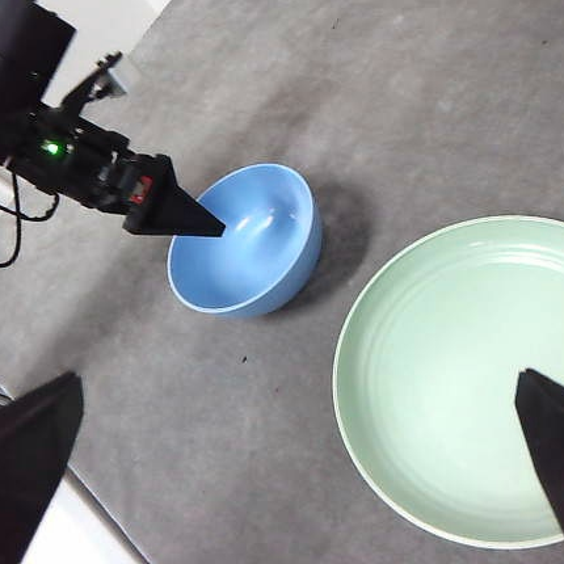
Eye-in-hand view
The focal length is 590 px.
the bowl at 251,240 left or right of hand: Left
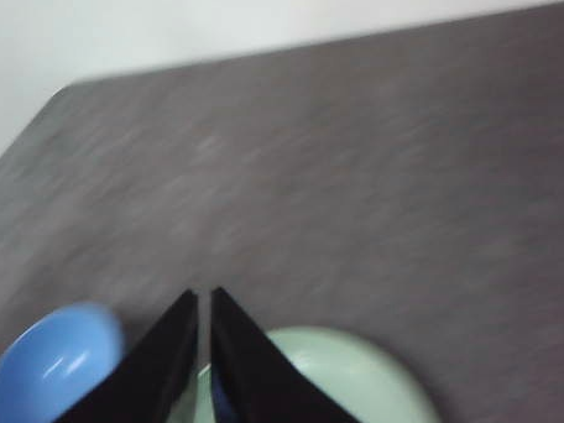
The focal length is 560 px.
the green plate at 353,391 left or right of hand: Right
